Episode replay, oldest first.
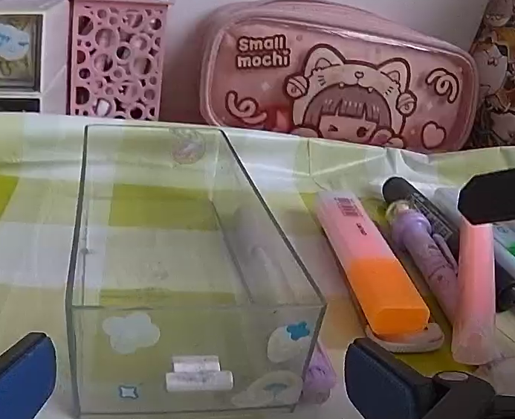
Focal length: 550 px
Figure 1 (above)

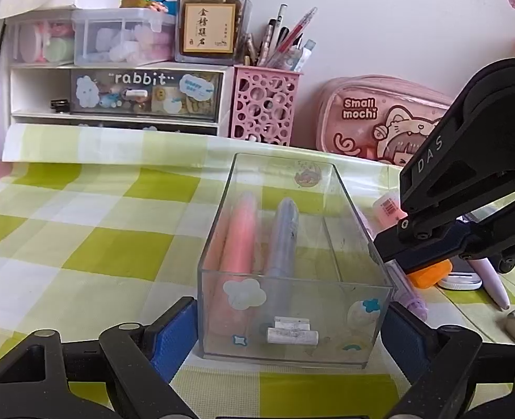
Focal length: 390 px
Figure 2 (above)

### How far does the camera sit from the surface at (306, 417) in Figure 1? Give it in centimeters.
17.4 centimetres

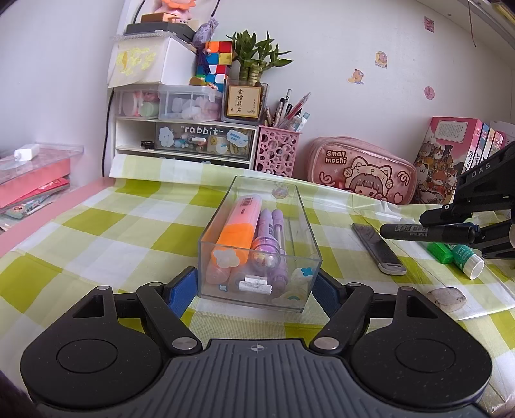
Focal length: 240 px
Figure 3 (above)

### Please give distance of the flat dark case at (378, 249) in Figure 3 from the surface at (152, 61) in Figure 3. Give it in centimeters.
36.4 centimetres

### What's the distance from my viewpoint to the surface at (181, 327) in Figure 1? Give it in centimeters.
13.5 centimetres

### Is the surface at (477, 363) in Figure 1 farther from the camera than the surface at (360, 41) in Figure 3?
no

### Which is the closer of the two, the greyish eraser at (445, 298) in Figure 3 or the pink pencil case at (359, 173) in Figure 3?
the greyish eraser

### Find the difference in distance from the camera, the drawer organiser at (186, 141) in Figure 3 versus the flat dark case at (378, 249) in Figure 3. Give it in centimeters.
8.0 centimetres

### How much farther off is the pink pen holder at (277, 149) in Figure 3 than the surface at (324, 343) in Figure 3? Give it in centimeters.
35.4 centimetres

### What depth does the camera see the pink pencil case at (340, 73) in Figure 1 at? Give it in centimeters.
39.4 centimetres

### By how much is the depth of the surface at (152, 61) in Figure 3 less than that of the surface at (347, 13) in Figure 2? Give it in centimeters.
19.7 centimetres

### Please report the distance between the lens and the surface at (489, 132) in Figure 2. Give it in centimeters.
11.4 centimetres

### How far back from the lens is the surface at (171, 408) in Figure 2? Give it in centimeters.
6.7 centimetres

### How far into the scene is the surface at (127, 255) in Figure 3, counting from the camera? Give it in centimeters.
17.7 centimetres

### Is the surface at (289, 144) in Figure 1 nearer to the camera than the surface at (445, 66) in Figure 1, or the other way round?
the surface at (289, 144) in Figure 1

